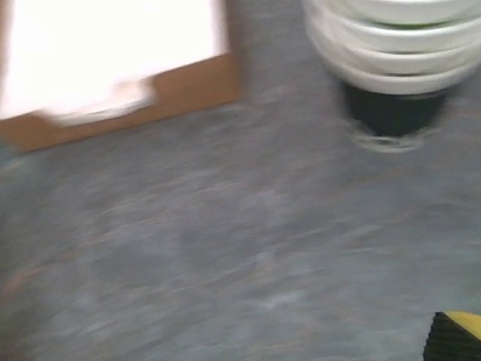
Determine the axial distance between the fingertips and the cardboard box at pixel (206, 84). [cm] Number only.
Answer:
26.2
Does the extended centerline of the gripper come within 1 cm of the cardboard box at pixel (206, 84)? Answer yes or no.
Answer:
No
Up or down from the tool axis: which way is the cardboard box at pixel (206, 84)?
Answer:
down
